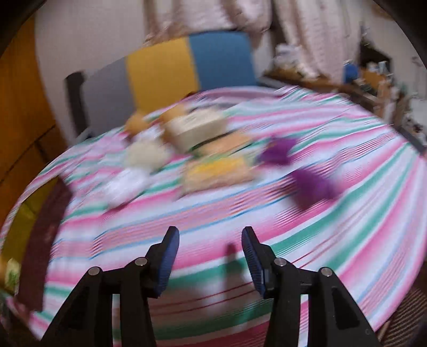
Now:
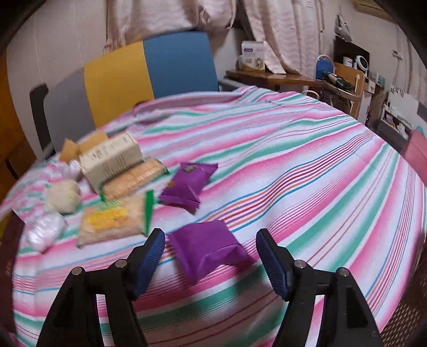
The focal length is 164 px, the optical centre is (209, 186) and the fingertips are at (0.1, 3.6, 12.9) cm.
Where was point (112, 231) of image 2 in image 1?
[221, 179]
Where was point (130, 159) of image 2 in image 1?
[220, 129]
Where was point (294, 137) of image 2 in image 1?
[340, 128]
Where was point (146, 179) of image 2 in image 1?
[240, 145]
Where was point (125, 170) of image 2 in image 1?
[214, 138]
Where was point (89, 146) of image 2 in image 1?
[172, 116]
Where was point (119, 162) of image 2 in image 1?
[211, 130]
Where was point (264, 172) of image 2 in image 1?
[327, 149]
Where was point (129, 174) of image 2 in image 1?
[221, 141]
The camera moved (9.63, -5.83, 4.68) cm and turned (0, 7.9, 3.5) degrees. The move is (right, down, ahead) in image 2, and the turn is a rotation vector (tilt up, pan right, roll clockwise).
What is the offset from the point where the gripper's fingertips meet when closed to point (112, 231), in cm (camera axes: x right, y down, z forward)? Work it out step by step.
Match in image 1: (221, 179)
Lens distortion: too large to triangulate
Depth ≈ 15.1 cm
Right of the camera ≈ -10.6 cm
Down from the camera ≈ 4.9 cm
Offset = (right, down, depth) − fingertips = (-10.6, 4.9, 15.1) − (0.1, 3.6, 12.9) = (-10.7, 1.3, 2.2) cm
Between the fingers? no
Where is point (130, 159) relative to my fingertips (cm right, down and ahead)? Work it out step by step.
Match in image 1: (220, 129)
Lens distortion: too large to triangulate
Depth ≈ 22.7 cm
Right of the camera ≈ -12.2 cm
Down from the camera ≈ -4.1 cm
Offset = (right, down, depth) − fingertips = (-12.2, -4.1, 22.7) − (0.1, 3.6, 12.9) = (-12.3, -7.7, 9.8) cm
Between the fingers? no
